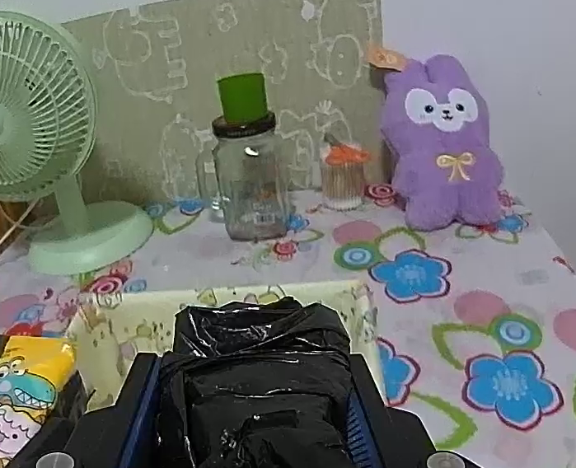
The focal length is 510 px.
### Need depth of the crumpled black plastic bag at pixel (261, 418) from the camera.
~3.3 in

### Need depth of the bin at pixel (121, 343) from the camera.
~13.8 in

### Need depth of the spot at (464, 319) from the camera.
~16.9 in

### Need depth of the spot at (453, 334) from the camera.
~16.3 in

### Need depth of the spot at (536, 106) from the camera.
~25.7 in

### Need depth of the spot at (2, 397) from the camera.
~4.9 in

